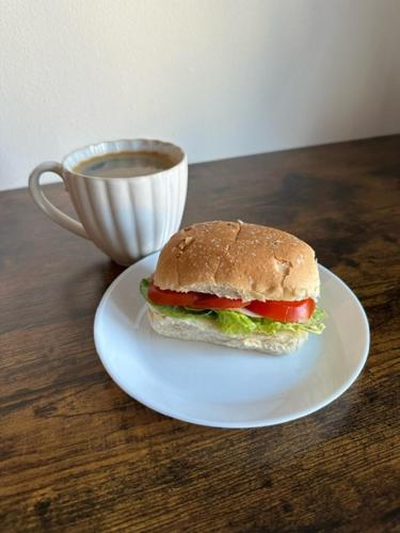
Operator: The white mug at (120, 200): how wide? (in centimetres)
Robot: The width of the white mug at (120, 200) is 12.7 centimetres.
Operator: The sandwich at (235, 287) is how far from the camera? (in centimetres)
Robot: The depth of the sandwich at (235, 287) is 40.9 centimetres.
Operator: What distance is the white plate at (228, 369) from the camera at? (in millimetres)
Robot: The camera is separated from the white plate at (228, 369) by 407 millimetres.
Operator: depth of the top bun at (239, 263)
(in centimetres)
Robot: The top bun at (239, 263) is at a depth of 41.2 centimetres.
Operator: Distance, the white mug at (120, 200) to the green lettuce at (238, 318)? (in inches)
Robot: Measured point to point, the white mug at (120, 200) and the green lettuce at (238, 318) are 5.3 inches apart.
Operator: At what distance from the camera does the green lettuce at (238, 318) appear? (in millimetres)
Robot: From where the picture was taken, the green lettuce at (238, 318) is about 417 millimetres away.
